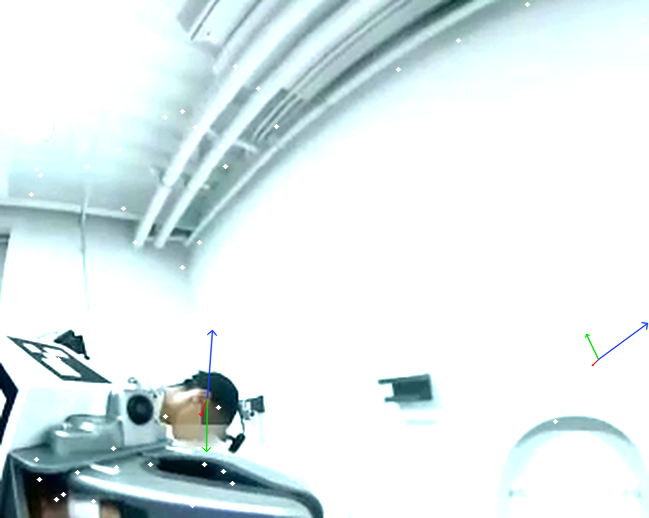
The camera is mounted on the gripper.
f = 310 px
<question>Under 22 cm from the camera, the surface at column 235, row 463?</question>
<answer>yes</answer>
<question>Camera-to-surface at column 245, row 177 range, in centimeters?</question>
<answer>roughly 221.3 cm</answer>
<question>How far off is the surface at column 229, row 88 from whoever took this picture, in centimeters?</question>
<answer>roughly 156.0 cm</answer>
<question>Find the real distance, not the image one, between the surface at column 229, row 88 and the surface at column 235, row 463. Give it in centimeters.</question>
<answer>roughly 175.4 cm</answer>
